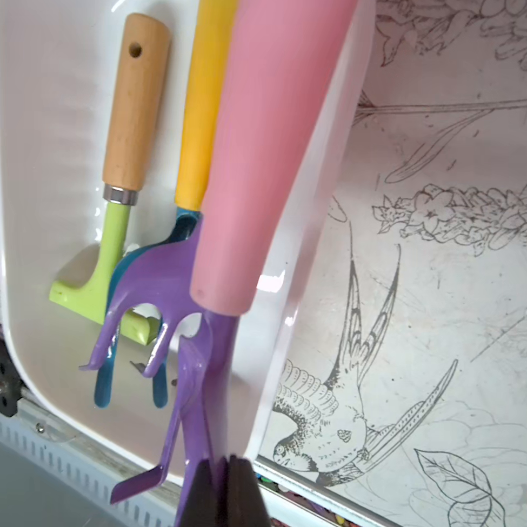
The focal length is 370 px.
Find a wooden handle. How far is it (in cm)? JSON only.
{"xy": [147, 35], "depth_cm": 18.0}
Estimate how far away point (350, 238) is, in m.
0.191
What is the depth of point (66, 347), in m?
0.236
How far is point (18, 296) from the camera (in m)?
0.216
